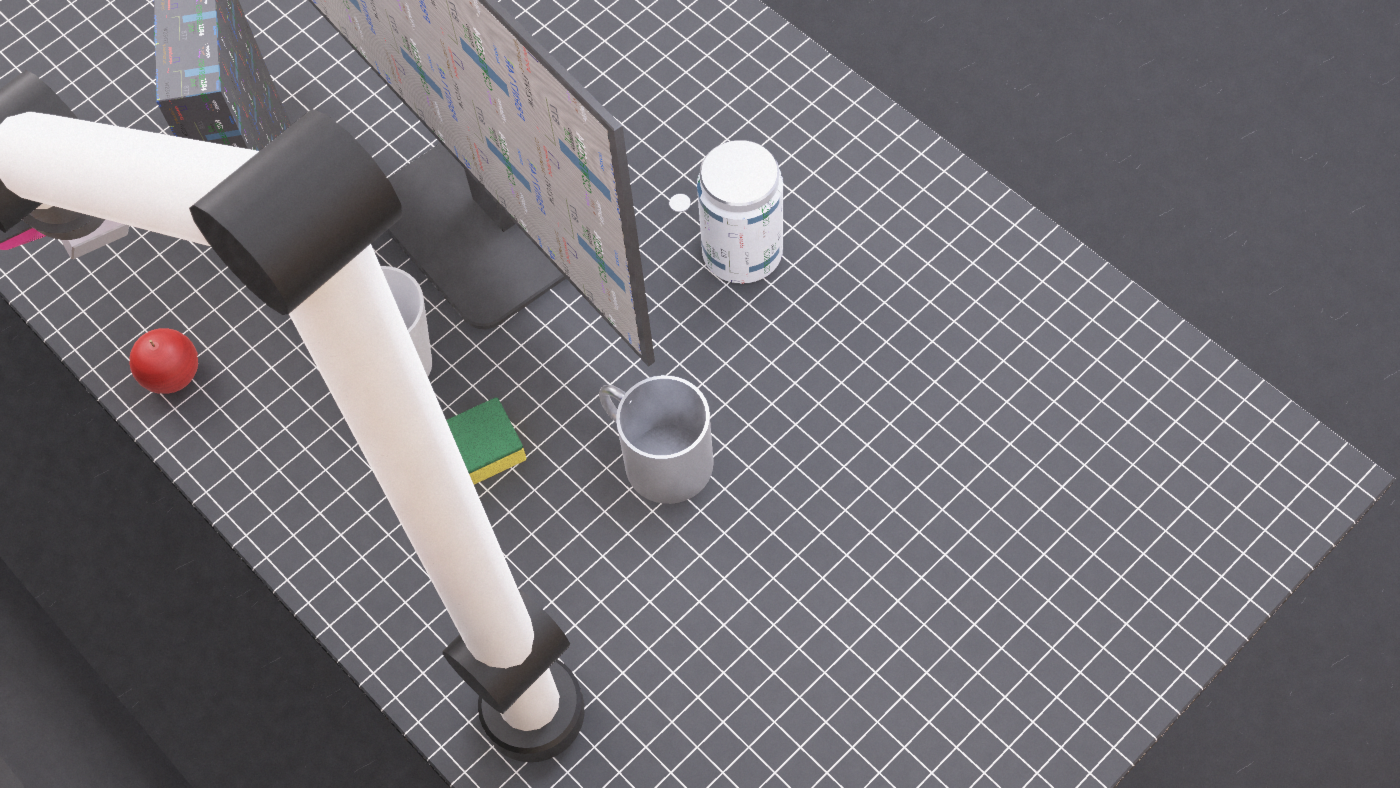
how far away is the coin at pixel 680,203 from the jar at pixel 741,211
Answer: I'd say 17 centimetres.
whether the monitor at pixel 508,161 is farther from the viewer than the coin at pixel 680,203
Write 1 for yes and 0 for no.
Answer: 0
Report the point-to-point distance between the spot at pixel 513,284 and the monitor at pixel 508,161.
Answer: ~21 centimetres
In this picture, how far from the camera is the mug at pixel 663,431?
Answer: It's 162 centimetres away.
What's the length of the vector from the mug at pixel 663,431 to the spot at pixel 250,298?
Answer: Roughly 46 centimetres.
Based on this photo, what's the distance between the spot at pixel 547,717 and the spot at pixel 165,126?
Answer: Roughly 82 centimetres in a straight line.
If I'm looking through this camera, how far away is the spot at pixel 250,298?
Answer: Roughly 172 centimetres.
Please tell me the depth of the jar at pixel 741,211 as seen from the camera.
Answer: I'd say 159 centimetres.
